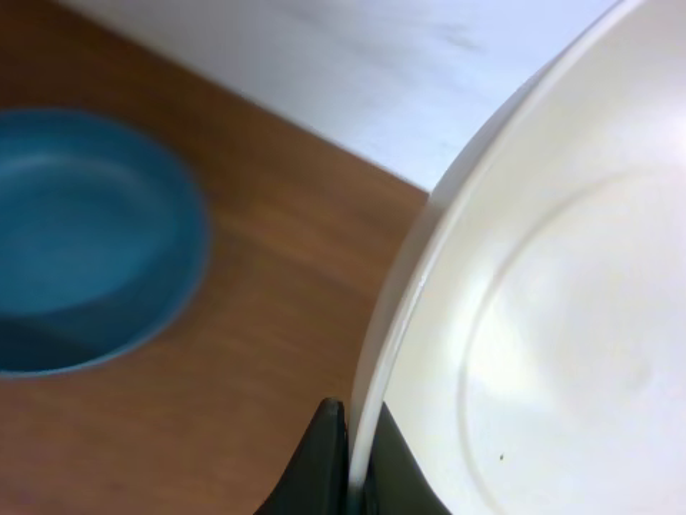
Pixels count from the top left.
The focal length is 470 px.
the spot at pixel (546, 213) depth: 0.125 meters.
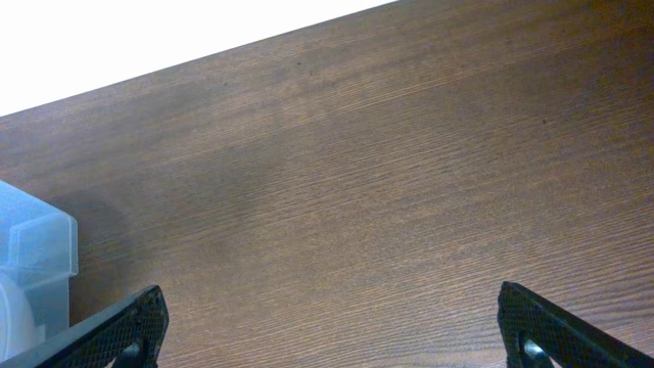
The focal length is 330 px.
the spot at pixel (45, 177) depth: 0.395 meters.
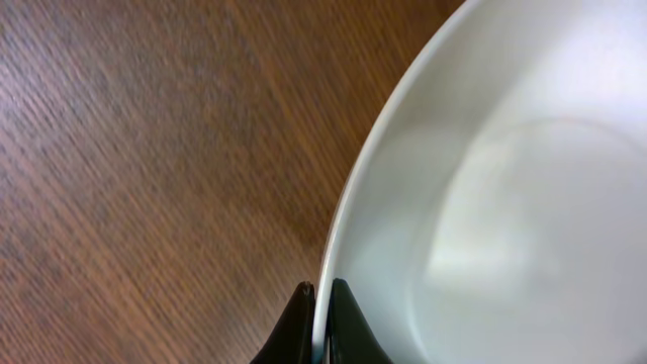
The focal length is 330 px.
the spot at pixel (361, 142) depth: 0.112 meters.
